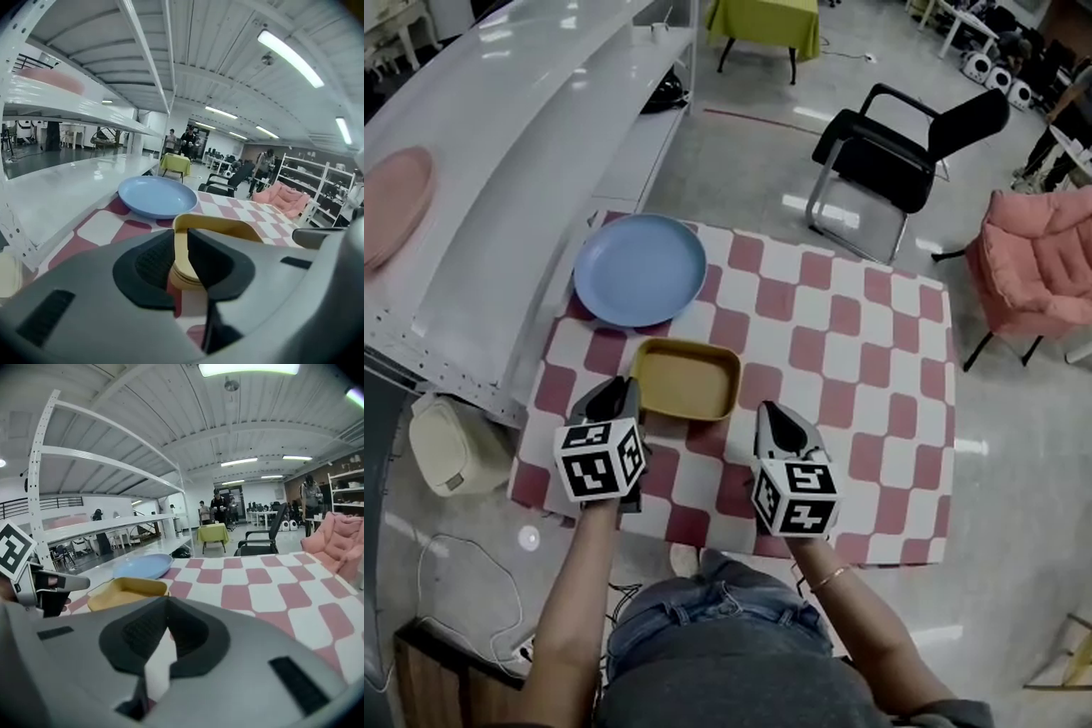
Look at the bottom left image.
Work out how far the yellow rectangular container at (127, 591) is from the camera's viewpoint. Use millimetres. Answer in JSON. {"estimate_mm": 251}
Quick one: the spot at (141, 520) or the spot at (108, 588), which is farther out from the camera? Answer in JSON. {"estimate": "spot at (141, 520)"}
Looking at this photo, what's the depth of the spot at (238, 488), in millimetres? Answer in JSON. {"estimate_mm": 4836}
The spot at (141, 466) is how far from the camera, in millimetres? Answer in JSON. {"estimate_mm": 1319}
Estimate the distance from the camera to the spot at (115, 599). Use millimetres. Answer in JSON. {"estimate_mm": 219}
